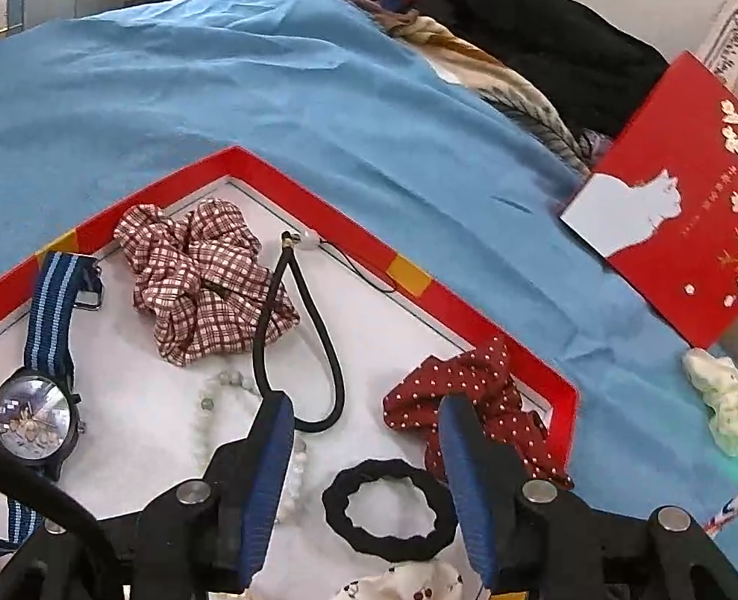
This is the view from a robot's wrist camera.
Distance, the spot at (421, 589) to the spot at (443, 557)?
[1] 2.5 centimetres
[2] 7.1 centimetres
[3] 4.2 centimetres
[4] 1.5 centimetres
3
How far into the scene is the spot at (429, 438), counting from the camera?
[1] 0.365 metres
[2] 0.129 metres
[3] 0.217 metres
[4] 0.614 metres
3
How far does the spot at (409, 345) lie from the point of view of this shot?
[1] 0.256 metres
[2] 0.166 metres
1
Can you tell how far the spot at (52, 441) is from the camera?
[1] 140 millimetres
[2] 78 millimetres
1
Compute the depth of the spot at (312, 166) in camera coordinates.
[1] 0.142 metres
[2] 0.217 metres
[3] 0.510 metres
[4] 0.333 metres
4
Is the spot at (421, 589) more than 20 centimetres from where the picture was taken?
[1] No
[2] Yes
1
